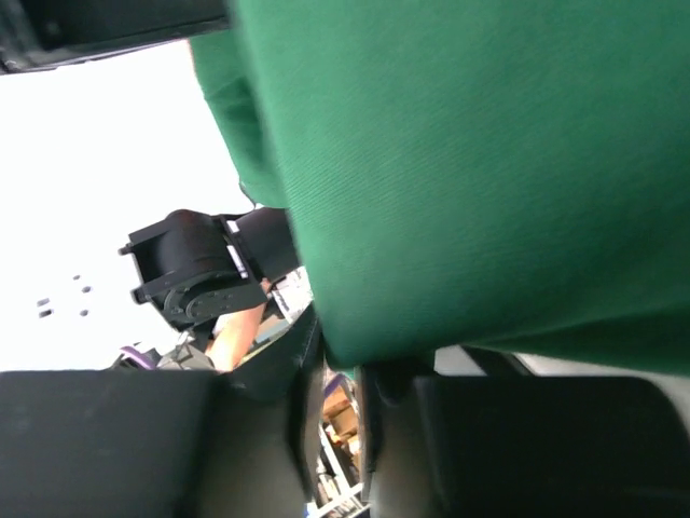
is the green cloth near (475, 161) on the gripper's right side Yes
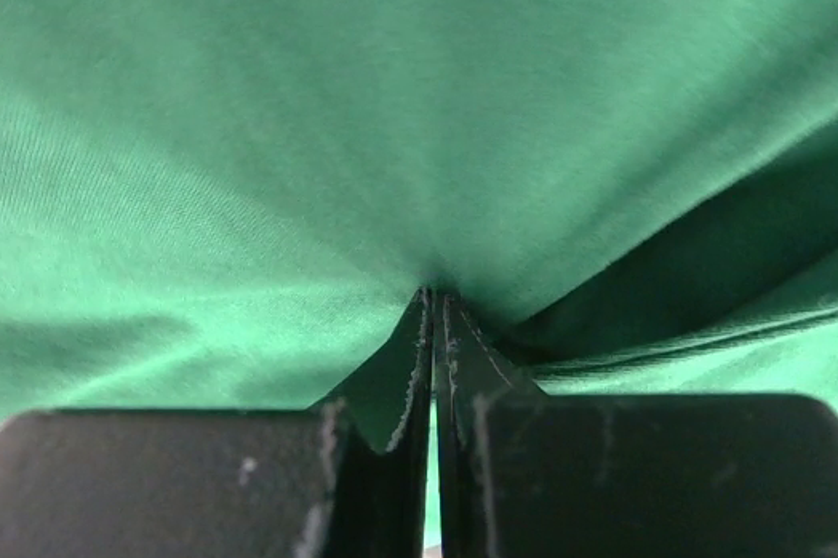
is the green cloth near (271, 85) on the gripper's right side No
